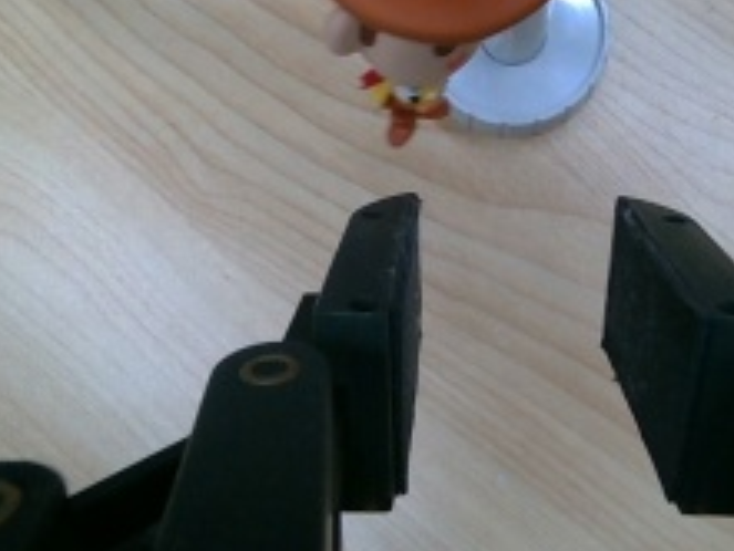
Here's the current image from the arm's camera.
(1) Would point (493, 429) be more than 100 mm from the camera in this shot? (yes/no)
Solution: yes
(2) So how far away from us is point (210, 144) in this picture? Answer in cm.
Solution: The distance from the camera to point (210, 144) is 23.9 cm.
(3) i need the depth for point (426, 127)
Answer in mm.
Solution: Point (426, 127) lies at roughly 228 mm from the camera.
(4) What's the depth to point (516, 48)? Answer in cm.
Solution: Along the camera's viewing axis, point (516, 48) is 20.3 cm out.
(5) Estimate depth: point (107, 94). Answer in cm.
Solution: The estimated depth of point (107, 94) from the camera is 24.5 cm.
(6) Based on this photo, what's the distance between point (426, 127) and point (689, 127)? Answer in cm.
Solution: As the crow flies, point (426, 127) to point (689, 127) is 8.3 cm.
